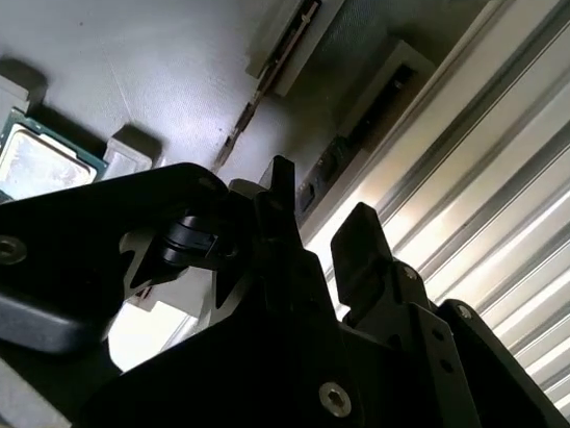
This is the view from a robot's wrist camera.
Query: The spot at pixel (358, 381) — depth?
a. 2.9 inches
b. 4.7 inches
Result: a
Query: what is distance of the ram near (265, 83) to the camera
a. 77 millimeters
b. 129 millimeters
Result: b
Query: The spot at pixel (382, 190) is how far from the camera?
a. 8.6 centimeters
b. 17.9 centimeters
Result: b
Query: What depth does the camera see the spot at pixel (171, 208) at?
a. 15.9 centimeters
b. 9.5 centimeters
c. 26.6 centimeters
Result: b
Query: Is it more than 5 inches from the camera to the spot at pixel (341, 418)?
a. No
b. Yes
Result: a
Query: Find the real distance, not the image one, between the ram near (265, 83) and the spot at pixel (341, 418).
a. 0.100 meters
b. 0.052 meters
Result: a
